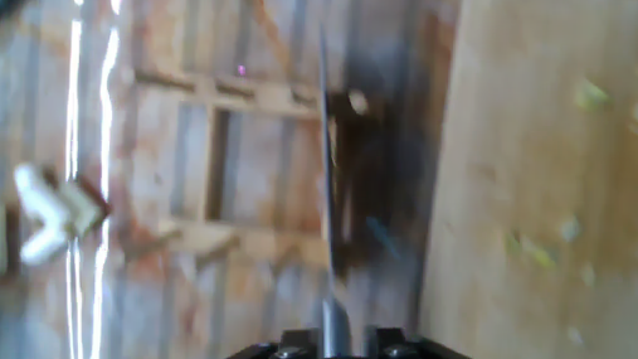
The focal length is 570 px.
[INFO] sensor-to-spot at pixel x=224, y=218 distance (cm): 43
[INFO] camera-to-spot at pixel x=131, y=355 distance (cm): 46
[INFO] the spot at pixel x=388, y=198 camera distance (cm): 42
[INFO] the spot at pixel x=198, y=223 distance to camera (cm): 44
[INFO] straight-line distance the spot at pixel x=388, y=198 to the spot at pixel x=366, y=163 (cm): 3
[INFO] the spot at pixel x=366, y=163 z-depth (cm): 42
[INFO] the spot at pixel x=212, y=22 z distance from camera (cm): 42
[INFO] d(the spot at pixel x=212, y=22, the spot at pixel x=198, y=223) (cm): 15
